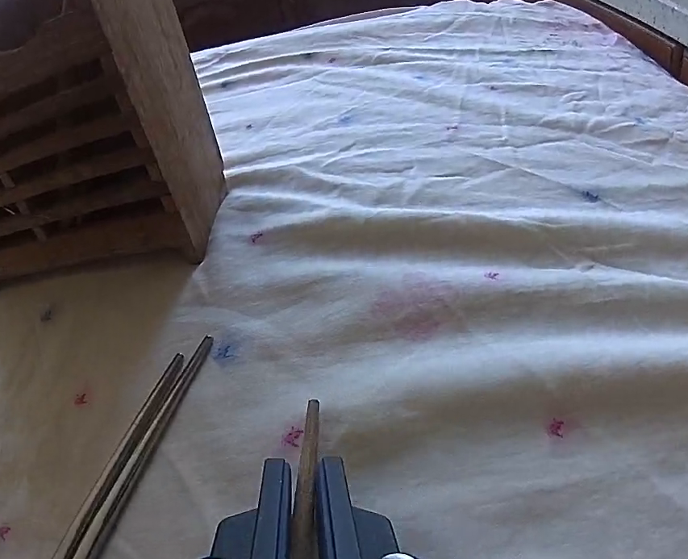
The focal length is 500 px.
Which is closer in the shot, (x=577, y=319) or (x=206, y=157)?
(x=577, y=319)

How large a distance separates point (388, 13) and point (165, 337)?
41.2cm

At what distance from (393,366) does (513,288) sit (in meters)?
0.052

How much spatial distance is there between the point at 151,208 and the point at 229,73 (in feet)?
0.780

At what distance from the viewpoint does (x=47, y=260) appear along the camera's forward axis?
0.206 meters

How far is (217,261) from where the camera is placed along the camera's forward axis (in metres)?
0.200

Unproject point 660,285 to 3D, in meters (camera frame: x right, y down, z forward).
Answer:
(0.115, -0.002, 0.155)

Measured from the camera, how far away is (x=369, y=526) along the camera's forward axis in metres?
0.087

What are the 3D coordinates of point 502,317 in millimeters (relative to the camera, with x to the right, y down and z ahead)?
(52, 11, 157)

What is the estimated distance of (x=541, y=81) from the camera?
293 millimetres

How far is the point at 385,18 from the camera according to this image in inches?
16.63

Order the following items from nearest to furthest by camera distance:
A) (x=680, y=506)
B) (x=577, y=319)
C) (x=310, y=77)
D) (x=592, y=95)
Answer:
1. (x=680, y=506)
2. (x=577, y=319)
3. (x=592, y=95)
4. (x=310, y=77)

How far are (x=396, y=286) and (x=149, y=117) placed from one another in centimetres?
10.8

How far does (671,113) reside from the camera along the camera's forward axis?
25.1 cm

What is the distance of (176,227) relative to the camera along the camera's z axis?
0.632 feet

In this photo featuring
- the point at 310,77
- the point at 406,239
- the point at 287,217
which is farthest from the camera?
the point at 310,77

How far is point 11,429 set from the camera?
0.494 feet

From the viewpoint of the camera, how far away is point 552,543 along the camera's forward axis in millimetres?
103

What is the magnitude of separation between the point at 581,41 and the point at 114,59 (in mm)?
371

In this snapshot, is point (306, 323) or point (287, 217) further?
point (287, 217)

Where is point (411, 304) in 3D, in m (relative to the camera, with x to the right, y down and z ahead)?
(0.023, 0.008, 0.166)

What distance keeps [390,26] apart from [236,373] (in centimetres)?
36.3

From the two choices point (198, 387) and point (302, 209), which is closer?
point (198, 387)
